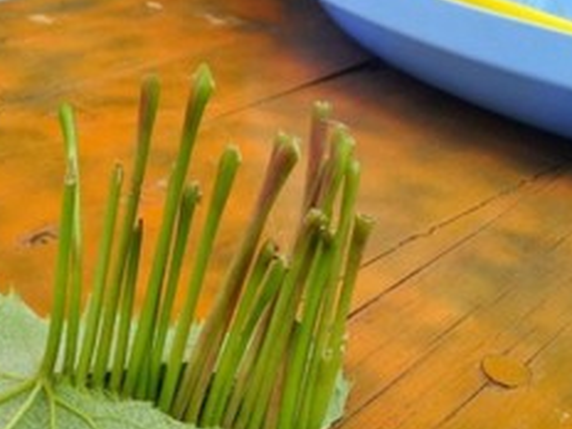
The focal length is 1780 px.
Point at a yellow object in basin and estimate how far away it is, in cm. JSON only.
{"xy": [514, 8], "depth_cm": 85.0}
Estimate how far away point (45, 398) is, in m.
0.471
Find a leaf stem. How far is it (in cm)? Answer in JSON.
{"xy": [166, 235], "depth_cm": 47.2}
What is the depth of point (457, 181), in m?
0.799
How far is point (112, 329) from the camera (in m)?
0.484
